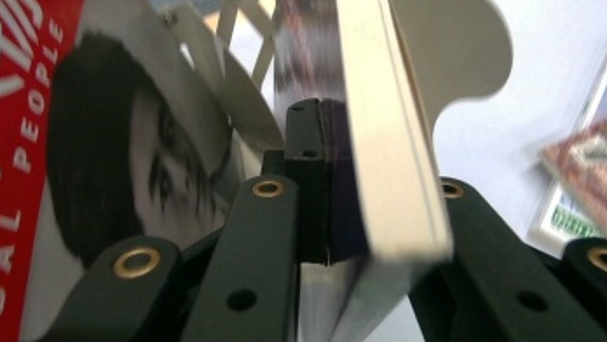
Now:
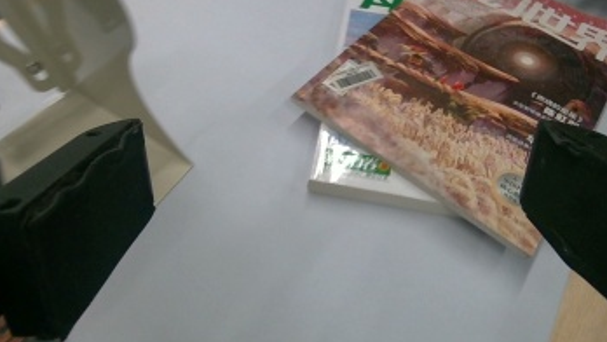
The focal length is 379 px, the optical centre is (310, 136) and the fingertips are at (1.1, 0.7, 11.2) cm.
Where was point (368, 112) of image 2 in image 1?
out of view
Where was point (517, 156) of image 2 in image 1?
out of view
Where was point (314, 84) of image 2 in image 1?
[562, 147]
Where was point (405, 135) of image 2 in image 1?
out of view
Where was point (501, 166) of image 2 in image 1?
out of view
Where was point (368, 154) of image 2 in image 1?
[597, 229]
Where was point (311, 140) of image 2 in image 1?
[540, 190]
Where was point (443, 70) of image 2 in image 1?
out of view
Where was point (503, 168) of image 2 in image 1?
out of view
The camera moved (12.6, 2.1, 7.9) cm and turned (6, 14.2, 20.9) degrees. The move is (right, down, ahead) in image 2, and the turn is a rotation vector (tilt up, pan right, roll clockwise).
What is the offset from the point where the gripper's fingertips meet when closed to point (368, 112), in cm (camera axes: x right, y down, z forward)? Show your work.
Match in image 1: out of view, so can't triangulate
Estimated depth ≈ 27.6 cm
Right of the camera = (x - centre x) × depth / focal length = (368 - 310) × 27.6 / 379 = 4.2 cm
Down from the camera = (y - centre y) × depth / focal length = (112 - 136) × 27.6 / 379 = -1.7 cm
Offset = (right, down, depth) - fingertips = (4.2, -1.7, 27.6) - (1.1, 0.7, 11.2) = (3.1, -2.4, 16.4) cm
Between the fingers? no
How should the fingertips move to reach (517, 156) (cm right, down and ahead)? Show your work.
Match in image 1: out of view, so can't triangulate
Estimated depth ≈ 25.7 cm
Right of the camera ≈ 14.2 cm
Down from the camera ≈ 1.3 cm
Offset = (right, down, depth) - fingertips = (14.2, 1.3, 25.7) - (1.1, 0.7, 11.2) = (13.1, 0.6, 14.5) cm
Between the fingers? no
